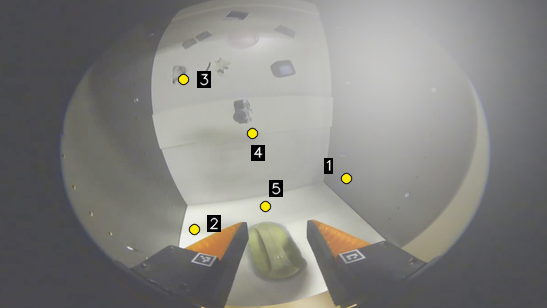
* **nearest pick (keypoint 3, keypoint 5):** Keypoint 3
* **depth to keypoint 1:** 28.0 centimetres
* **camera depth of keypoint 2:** 21.8 centimetres
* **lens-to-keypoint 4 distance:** 28.3 centimetres
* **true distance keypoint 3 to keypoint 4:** 19.4 centimetres
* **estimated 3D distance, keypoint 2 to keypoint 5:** 16.6 centimetres
